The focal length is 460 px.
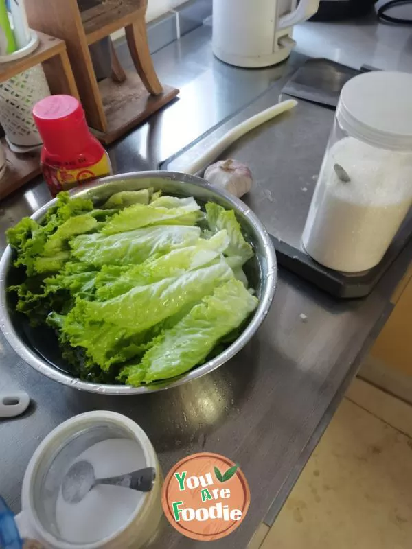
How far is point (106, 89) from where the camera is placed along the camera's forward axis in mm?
1020

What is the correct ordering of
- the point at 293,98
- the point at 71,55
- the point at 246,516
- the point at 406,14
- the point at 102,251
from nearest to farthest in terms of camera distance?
the point at 246,516 < the point at 102,251 < the point at 71,55 < the point at 293,98 < the point at 406,14

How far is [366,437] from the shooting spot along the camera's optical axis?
1366 mm

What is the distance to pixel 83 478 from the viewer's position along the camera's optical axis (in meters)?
0.49

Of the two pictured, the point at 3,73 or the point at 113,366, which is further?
the point at 3,73

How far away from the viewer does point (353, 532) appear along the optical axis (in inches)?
48.0

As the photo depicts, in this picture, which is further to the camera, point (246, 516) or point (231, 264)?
point (231, 264)

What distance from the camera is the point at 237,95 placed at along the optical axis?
3.50ft

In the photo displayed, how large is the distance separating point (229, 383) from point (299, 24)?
3.54 feet

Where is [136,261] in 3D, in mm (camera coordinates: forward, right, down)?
(614, -94, -18)

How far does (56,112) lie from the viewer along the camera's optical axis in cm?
64

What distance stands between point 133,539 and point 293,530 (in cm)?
95

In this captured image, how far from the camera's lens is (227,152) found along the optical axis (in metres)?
0.89

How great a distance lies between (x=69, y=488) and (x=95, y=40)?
0.71 meters

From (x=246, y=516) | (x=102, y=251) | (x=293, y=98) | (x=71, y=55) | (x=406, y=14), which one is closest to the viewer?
(x=246, y=516)

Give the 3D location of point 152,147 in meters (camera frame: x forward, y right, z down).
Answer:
(0.94, -0.11, -0.26)

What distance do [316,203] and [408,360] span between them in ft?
2.33

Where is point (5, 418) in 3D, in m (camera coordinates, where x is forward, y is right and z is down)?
(0.58, -0.26, 0.18)

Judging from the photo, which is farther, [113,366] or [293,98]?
[293,98]

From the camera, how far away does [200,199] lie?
724 millimetres

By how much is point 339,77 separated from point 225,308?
2.50 feet

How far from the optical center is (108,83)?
104 centimetres

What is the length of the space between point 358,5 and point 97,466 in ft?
4.45
